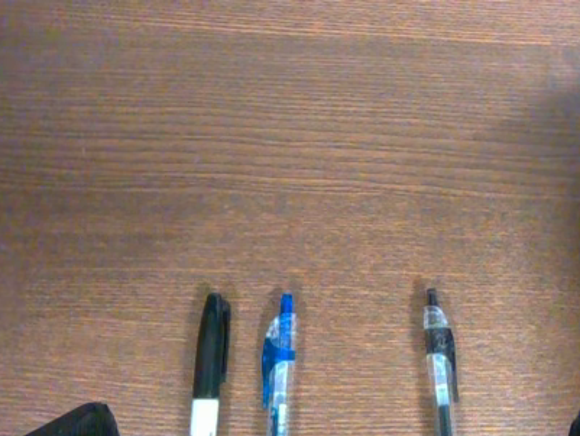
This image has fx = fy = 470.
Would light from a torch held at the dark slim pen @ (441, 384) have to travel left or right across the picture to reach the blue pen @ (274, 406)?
Left
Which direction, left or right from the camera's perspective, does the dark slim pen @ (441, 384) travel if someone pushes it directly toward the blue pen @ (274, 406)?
Left
